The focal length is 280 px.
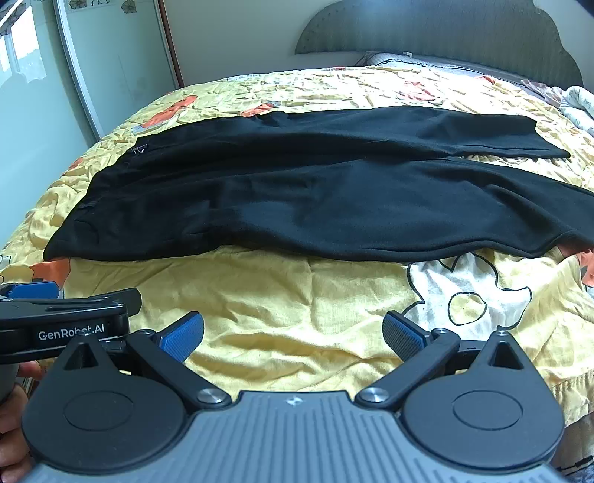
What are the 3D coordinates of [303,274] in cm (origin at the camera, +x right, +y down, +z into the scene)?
(0.5, 1.9, 24.2)

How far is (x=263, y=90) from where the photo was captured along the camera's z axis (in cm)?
57.1

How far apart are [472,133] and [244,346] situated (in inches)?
18.65

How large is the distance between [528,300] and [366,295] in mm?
158

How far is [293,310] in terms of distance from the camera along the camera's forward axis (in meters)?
0.22

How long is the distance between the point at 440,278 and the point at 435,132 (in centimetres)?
27.5

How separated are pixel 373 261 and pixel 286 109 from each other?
341mm

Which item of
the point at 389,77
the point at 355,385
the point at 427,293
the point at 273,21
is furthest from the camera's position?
the point at 273,21

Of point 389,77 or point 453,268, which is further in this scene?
point 389,77

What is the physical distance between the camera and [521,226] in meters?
0.25

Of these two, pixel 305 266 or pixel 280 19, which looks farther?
pixel 280 19

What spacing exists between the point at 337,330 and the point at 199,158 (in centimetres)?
27.3

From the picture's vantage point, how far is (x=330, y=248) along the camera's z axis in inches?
9.66

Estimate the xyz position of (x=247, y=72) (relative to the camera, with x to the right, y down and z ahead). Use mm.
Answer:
(-320, -1147, 1480)

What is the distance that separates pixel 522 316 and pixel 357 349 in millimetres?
156

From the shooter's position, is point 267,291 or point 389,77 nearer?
point 267,291

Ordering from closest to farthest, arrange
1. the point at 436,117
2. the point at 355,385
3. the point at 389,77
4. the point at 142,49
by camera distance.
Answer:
the point at 355,385 → the point at 436,117 → the point at 389,77 → the point at 142,49

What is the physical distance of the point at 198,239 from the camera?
251 millimetres

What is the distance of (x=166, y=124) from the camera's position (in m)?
0.49

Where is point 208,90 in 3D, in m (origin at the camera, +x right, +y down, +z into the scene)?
(-0.253, -0.462, 0.664)

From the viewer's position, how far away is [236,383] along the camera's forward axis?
18.0cm

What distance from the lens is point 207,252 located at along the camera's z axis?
0.26 metres

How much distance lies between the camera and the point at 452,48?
1129mm
